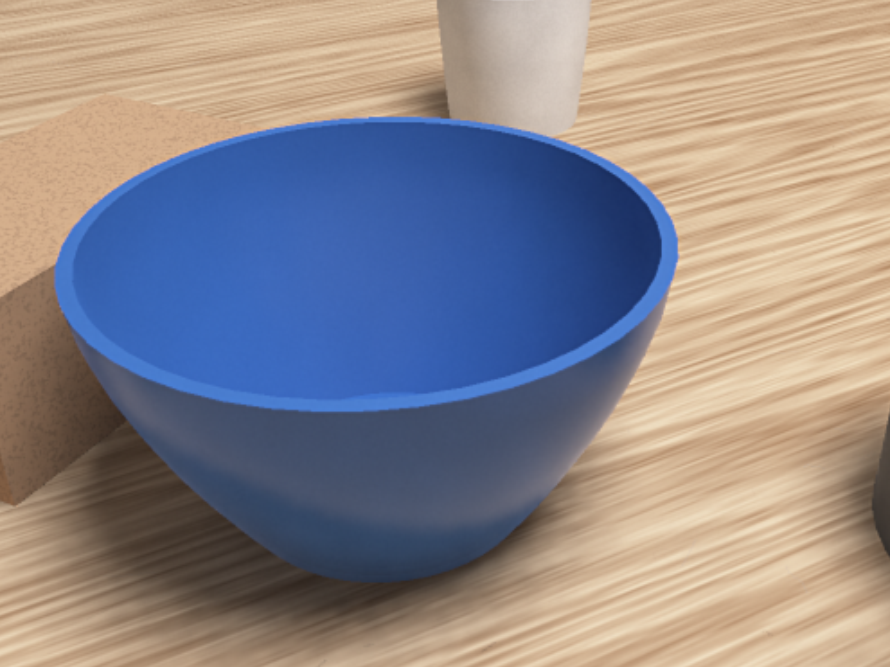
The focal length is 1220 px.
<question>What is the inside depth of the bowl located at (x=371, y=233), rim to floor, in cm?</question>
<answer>6.7</answer>
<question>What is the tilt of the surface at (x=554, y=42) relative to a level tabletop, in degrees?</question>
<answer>86</answer>
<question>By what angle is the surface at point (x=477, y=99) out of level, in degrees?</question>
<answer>84</answer>
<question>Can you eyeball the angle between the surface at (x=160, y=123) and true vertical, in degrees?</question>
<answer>90</answer>
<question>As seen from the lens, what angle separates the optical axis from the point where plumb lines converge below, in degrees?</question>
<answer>58</answer>
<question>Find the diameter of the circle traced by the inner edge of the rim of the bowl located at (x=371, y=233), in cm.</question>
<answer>12.7</answer>
